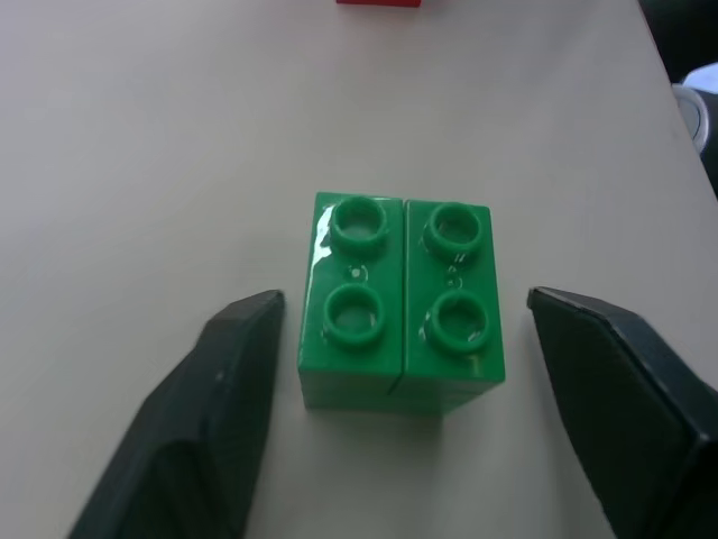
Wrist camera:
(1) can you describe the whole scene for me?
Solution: a dark two-fingered gripper reaches in from the bottom, with a finger on either side of a pair of shiny green studded bricks. they sit on a pale, smooth surface, and part of a red object peeks in at the top. off the right edge of the surface there's a dark area with some whitish and grey things in it.
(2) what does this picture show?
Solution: two green toy bricks sit side by side on a pale surface between the dark fingers of a gripper, with a bit of something red at the top edge.
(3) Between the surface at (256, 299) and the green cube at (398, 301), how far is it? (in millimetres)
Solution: 32
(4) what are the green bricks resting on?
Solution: they're resting on a plain, light-coloured surface.
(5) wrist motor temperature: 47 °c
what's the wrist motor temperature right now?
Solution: the wrist motor is at 47 °c.
